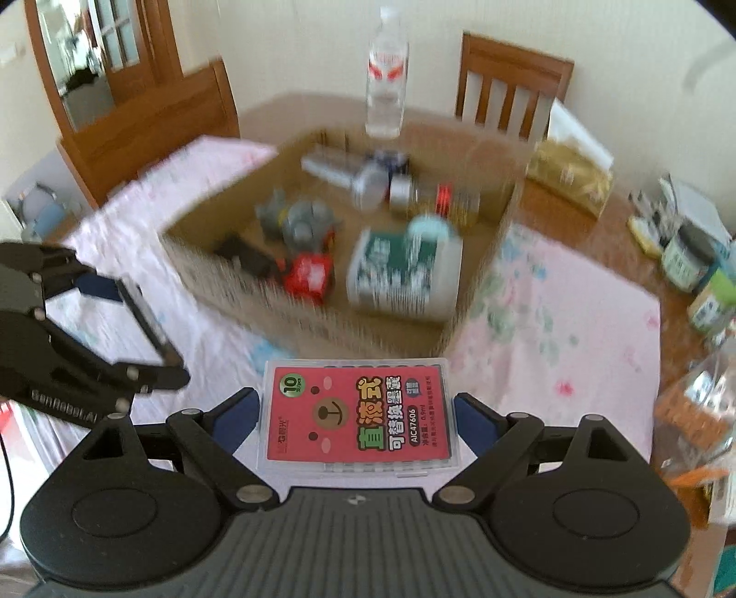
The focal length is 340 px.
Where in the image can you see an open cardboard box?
(258, 281)

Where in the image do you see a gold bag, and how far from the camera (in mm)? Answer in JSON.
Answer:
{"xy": [571, 180], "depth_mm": 395}

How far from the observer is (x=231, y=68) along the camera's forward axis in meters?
1.395

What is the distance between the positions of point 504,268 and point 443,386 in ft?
0.793

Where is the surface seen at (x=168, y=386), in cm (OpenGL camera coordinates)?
(-10.9, -4.1, -17.4)

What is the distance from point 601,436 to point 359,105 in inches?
28.36

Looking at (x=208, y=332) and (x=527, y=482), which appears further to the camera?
(x=208, y=332)

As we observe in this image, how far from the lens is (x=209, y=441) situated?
7.3cm

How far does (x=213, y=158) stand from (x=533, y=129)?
41.60 inches

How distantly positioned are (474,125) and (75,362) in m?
0.690

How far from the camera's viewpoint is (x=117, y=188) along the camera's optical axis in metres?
0.509

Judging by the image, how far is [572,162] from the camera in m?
0.387

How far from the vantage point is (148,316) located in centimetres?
18.6

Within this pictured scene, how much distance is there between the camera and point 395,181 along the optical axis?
333 mm

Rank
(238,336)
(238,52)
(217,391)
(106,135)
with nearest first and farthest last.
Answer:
1. (217,391)
2. (238,336)
3. (106,135)
4. (238,52)

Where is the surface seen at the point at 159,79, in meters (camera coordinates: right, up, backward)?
(-1.210, 1.456, -1.470)

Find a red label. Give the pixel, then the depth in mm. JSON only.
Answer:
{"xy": [359, 414], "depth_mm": 131}

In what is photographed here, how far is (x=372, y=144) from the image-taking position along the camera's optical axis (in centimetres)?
37.1

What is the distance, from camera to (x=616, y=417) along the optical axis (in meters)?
0.230

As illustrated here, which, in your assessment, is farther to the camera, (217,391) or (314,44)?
(314,44)
